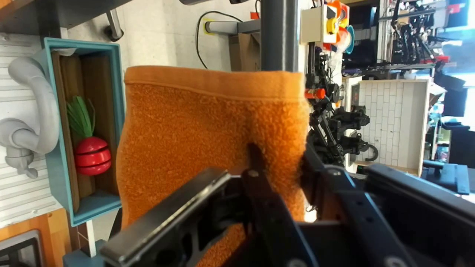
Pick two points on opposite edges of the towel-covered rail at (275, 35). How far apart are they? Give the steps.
True size ≈ 2.0 cm
Edge pixels: (261, 35), (298, 35)
Size in the image = 298 − 261 = 37 px
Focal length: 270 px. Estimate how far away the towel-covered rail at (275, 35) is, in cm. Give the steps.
Depth = focal length × true size / size in the image = 270 × 2.0 / 37 = 14.6 cm
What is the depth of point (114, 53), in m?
0.404
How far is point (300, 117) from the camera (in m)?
0.146
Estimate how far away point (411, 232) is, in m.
0.107
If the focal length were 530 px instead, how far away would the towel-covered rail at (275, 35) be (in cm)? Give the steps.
Depth = focal length × true size / size in the image = 530 × 2.0 / 37 = 28.6 cm
